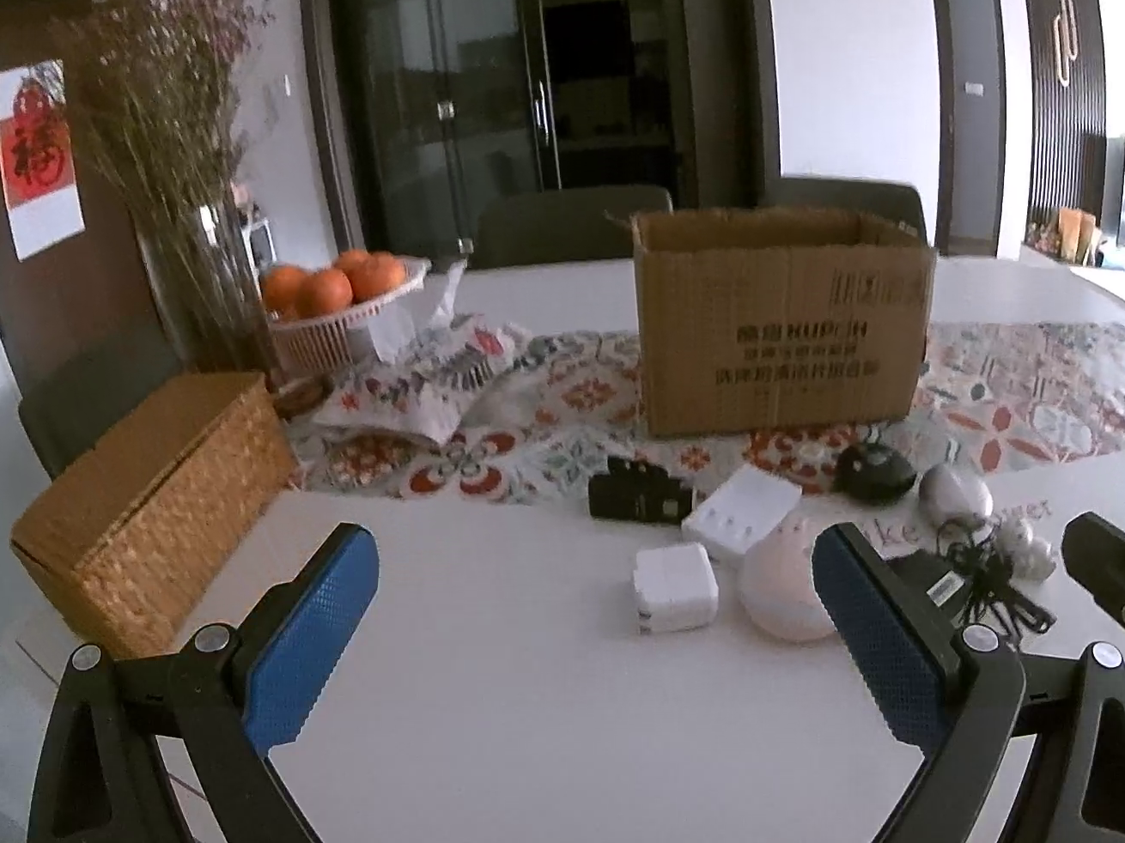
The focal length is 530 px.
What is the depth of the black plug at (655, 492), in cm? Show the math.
True size: about 6.9 cm
Edges: (587, 486), (693, 496)
Size in pixels = sqrt((693 - 587)^2 + (496 - 486)^2) = 106 px
Distance = focal length * true size / size in pixels = 530 * 6.9 / 106 = 34.5 cm
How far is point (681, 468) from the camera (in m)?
0.389
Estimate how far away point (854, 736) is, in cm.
18.8
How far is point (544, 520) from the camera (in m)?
0.354
